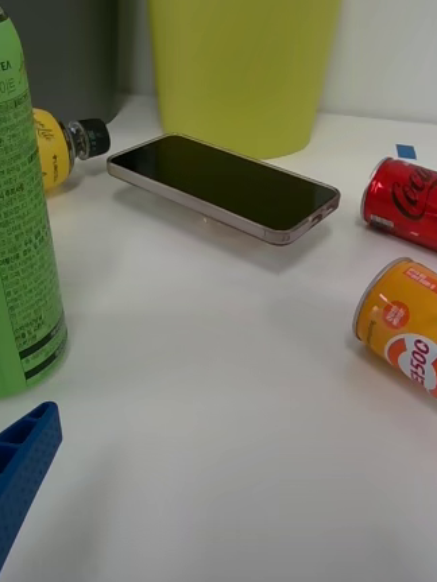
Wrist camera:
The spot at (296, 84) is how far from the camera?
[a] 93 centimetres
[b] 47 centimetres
b
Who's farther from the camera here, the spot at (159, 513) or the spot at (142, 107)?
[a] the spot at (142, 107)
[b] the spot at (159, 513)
a
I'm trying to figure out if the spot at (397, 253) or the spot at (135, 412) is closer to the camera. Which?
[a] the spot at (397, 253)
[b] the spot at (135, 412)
b
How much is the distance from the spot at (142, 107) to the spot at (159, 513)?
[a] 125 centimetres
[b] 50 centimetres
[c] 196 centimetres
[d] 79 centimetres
b
